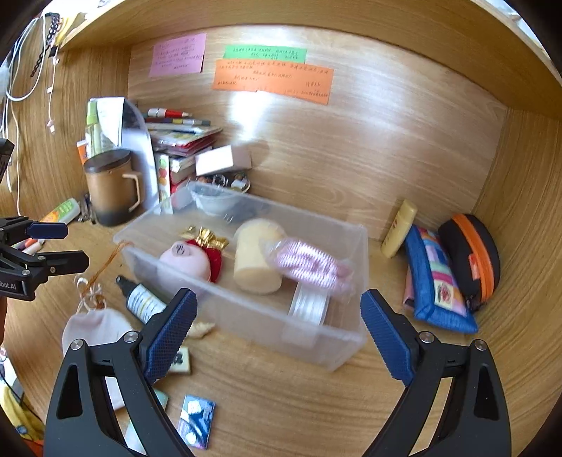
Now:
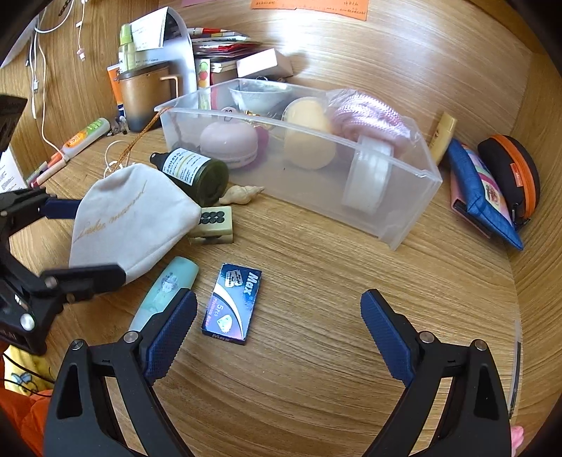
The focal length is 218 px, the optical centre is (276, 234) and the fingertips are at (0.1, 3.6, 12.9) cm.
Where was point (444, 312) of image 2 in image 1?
[376, 417]
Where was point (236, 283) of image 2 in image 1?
[196, 411]
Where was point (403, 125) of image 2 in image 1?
[337, 279]
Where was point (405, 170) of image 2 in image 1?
[330, 335]
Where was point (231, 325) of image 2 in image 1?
[195, 439]
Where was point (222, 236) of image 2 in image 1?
[183, 373]
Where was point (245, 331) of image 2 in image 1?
[206, 442]
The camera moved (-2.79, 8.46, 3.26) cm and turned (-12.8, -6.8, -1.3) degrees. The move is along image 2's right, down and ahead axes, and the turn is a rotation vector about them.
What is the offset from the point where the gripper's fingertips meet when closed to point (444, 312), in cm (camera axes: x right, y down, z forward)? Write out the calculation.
Match in image 1: (376, 417)
Lens distortion: too large to triangulate
Depth by eye: about 13.4 cm
Right of the camera: about 14.1 cm
Down from the camera: about 6.6 cm
From the fingertips = (right, down, depth) - fingertips = (14.1, 6.6, 13.4) - (0.1, 3.6, 12.9) = (14.0, 3.0, 0.5) cm
Would closing now pinch that exact spot? no
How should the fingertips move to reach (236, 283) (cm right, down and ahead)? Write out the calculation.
Match in image 1: (196, 411)
Lens distortion: too large to triangulate
Depth by eye: about 13.4 cm
Right of the camera: about -2.6 cm
Down from the camera: about 3.1 cm
From the fingertips = (right, down, depth) - fingertips = (-2.6, 3.1, 13.4) - (0.1, 3.6, 12.9) = (-2.7, -0.5, 0.5) cm
Would closing now pinch that exact spot? maybe
